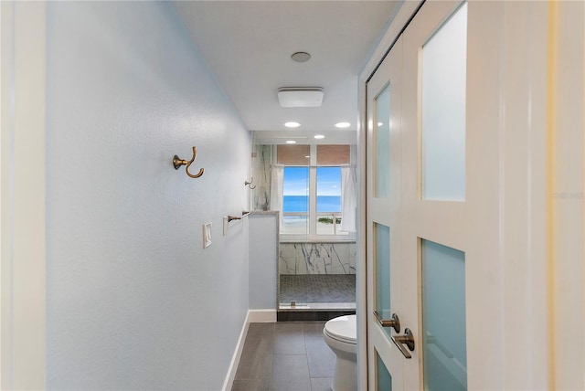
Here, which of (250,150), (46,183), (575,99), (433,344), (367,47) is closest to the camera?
(575,99)

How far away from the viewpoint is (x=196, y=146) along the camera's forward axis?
4.43 ft

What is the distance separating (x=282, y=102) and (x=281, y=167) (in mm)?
2371

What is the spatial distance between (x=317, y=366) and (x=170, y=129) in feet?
7.22

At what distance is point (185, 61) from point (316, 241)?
3581 millimetres

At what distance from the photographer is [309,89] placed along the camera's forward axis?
6.04 feet

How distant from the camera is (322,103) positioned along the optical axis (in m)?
2.17

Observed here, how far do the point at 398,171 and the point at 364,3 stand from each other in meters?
0.62

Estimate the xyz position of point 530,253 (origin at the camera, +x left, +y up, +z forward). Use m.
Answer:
(-0.39, -0.10, 0.46)

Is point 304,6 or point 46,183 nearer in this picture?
point 46,183

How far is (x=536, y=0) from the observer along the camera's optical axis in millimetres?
448

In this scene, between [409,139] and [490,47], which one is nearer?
[490,47]

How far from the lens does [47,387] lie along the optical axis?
0.51 metres

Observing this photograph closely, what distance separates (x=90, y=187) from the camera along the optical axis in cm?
63

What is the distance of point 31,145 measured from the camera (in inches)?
18.1

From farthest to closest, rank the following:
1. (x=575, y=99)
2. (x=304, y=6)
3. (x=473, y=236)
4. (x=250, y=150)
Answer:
(x=250, y=150) > (x=304, y=6) > (x=473, y=236) > (x=575, y=99)

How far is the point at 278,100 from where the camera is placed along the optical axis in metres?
2.06

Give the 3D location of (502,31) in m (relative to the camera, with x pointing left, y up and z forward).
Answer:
(-0.40, 0.31, 0.53)

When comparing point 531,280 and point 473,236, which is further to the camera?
point 473,236

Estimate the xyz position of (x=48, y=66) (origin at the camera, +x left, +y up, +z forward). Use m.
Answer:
(0.45, 0.24, 0.52)

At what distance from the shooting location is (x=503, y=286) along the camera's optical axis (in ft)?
1.72

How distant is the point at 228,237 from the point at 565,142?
1.96 meters

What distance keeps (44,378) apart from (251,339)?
2525mm
